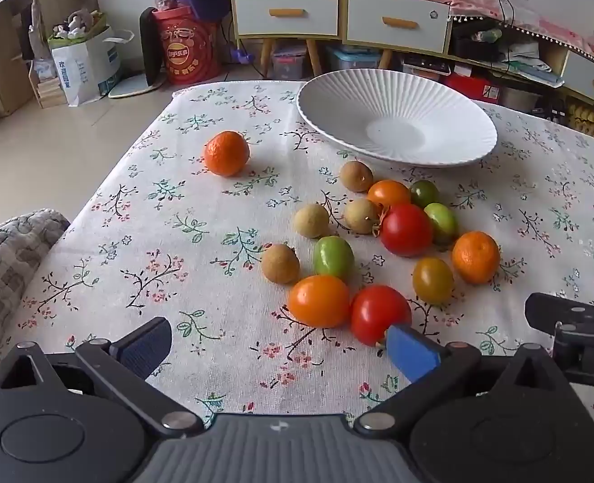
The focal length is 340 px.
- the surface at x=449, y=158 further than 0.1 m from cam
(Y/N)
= Y.
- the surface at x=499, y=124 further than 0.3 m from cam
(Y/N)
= Y.
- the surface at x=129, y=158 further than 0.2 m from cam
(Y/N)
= Y.
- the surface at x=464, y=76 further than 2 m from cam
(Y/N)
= N.
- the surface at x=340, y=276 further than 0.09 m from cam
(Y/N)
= Y.
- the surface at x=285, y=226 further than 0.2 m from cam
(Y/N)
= Y.
